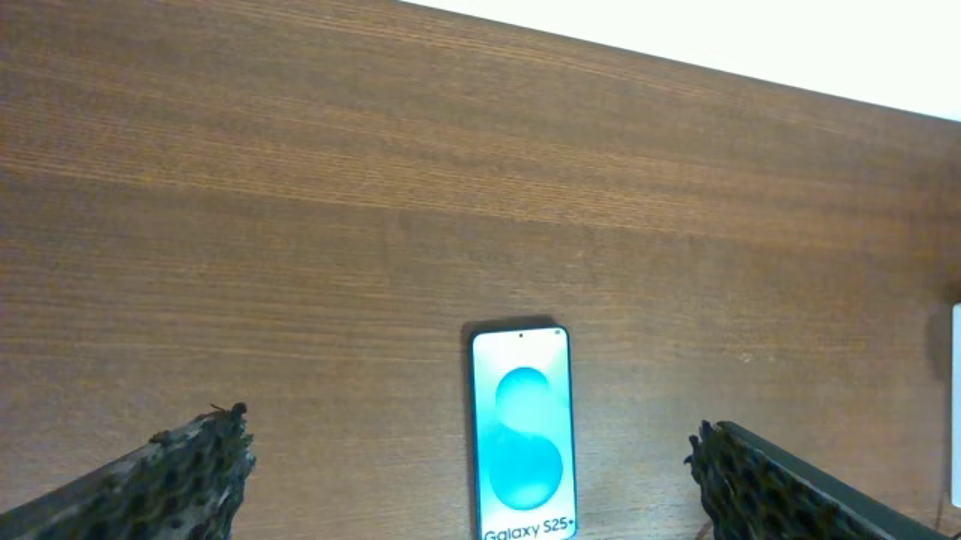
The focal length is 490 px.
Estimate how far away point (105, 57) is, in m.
0.292
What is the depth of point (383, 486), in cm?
32.8
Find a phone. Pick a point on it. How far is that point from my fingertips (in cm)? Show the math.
Where the fingertips would meet: at (476, 443), depth ≈ 9.5 cm
Phone: at (521, 354), depth ≈ 35.0 cm
Ahead = object depth − fingertip depth = 35.0 − 9.5 = 25.5 cm
Right of the fingertips ≈ 3.0 cm
Down from the fingertips ≈ 2.6 cm
Total distance = √(ahead² + right² + down²) = √(25.5² + 3.0² + 2.6²) = 25.8 cm
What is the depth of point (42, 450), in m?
0.274
